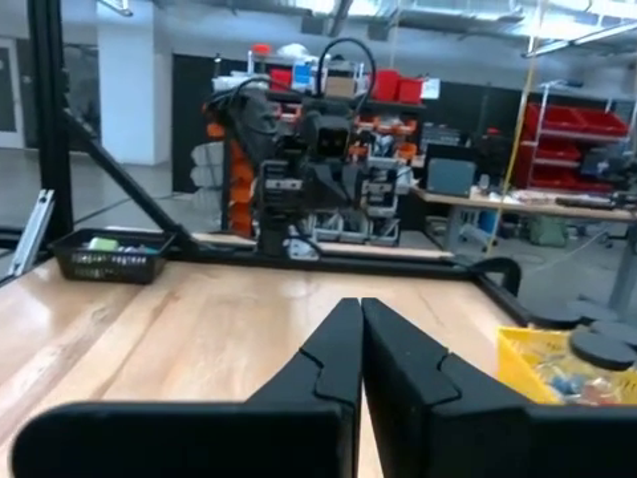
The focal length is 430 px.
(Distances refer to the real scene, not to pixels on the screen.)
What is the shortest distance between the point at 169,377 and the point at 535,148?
392.1 centimetres

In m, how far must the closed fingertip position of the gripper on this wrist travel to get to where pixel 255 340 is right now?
0.422

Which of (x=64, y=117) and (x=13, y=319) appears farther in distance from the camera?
(x=64, y=117)

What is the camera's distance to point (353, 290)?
68.6 cm

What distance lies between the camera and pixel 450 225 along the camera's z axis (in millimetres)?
2425

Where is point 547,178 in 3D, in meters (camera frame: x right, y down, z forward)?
(2.018, -0.533, 3.769)

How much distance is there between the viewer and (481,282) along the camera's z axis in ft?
2.426

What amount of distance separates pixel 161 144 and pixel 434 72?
3121 millimetres

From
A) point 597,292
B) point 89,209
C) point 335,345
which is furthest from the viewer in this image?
point 89,209

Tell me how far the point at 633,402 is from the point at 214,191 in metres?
2.472

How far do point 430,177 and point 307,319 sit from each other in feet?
5.513

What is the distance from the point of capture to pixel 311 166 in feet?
1.788

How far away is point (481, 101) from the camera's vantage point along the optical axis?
12.956 feet

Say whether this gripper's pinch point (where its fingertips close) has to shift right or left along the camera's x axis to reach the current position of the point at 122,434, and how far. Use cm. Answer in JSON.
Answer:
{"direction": "left", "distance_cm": 2.7}

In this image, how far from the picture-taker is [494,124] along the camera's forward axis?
13.034ft

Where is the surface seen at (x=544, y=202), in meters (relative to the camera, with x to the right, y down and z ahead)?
(1.159, -0.187, 2.192)

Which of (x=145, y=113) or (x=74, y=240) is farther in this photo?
(x=145, y=113)

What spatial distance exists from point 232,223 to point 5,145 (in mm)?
3234

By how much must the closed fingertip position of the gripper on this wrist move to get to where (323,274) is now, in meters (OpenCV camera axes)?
(-0.003, 0.042, 0.634)

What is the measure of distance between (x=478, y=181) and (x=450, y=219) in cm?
27.8

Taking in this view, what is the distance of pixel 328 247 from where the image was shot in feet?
2.748

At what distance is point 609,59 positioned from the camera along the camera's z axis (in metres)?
4.311

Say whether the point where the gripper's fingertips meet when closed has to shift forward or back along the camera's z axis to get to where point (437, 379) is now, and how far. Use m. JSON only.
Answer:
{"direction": "back", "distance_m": 0.045}

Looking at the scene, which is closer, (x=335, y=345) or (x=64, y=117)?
(x=335, y=345)

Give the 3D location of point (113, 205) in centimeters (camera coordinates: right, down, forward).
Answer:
(-179.8, -29.7, 375.4)

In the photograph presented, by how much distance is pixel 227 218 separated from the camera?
2458 mm

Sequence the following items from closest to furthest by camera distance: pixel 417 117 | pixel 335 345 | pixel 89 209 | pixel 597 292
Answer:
pixel 335 345 < pixel 417 117 < pixel 597 292 < pixel 89 209
